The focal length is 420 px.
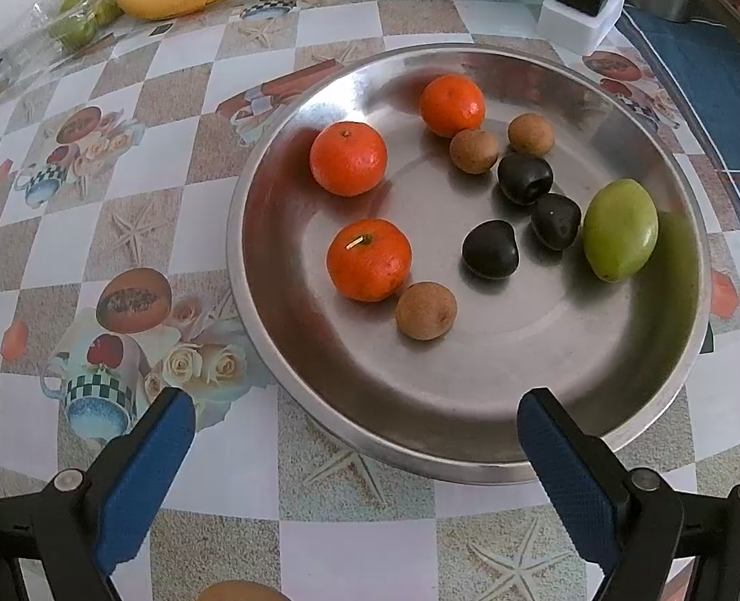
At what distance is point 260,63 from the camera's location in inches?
10.72

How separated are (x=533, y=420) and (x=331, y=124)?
0.562 ft

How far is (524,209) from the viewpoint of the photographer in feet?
0.69

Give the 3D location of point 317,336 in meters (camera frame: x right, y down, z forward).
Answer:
(-0.023, 0.016, 0.187)

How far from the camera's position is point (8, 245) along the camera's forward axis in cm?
23.9

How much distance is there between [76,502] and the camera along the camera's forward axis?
60mm

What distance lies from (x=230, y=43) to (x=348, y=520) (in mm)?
345

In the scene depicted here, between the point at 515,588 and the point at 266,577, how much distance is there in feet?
0.36

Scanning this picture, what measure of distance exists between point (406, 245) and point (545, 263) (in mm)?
75

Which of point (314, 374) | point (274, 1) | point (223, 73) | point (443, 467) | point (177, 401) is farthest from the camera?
point (274, 1)

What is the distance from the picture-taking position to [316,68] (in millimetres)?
264

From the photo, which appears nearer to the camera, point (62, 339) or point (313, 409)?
point (313, 409)

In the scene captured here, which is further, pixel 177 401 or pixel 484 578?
pixel 484 578

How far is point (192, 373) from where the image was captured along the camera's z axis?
191 millimetres

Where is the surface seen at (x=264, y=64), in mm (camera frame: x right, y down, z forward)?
(-78, -176, 271)

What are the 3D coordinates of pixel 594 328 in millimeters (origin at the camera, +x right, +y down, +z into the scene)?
(108, 15, 183)

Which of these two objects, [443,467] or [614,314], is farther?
[614,314]

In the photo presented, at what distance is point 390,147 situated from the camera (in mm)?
230

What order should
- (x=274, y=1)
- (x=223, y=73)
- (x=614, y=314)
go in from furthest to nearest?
(x=274, y=1) → (x=223, y=73) → (x=614, y=314)

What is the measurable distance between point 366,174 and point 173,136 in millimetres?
155

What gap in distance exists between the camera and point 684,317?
0.505ft

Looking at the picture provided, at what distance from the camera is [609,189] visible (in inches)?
6.92

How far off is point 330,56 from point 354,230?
0.17 meters
